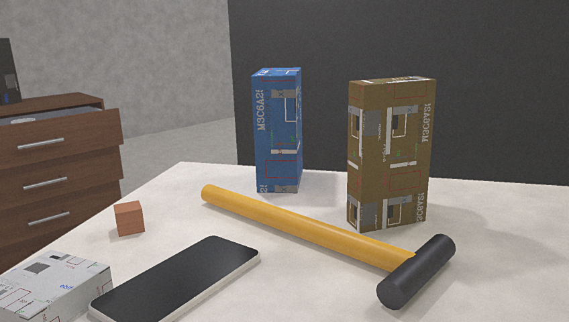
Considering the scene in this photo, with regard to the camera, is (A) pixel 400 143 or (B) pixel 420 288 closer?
(B) pixel 420 288

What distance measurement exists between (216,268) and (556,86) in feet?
2.54

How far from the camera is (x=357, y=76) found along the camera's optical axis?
0.96m

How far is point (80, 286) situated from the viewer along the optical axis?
38.3 centimetres

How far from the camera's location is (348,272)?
1.429ft

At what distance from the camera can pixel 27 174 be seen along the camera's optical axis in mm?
1319

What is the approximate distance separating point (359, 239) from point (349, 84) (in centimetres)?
16.9

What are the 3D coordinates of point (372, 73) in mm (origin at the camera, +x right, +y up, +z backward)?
(188, 187, -946)

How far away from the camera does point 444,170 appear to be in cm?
96.8

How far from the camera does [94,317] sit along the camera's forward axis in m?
0.38

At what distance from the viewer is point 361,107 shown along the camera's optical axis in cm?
47.2

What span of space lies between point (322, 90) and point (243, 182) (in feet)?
1.27

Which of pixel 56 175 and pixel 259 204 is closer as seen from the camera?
pixel 259 204

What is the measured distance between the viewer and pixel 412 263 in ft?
1.31

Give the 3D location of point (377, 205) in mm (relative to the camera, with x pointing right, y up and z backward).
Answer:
(107, -51, -509)

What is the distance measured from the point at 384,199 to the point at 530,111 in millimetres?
552

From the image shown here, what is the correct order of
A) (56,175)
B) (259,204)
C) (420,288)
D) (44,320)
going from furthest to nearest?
(56,175)
(259,204)
(420,288)
(44,320)

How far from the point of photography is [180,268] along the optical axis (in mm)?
436

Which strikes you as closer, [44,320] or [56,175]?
[44,320]

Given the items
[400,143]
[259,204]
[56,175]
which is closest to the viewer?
[400,143]

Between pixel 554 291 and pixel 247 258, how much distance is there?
285mm

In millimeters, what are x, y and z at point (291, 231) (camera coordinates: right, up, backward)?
(8, -80, -502)

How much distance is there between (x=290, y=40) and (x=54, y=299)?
74.5 cm
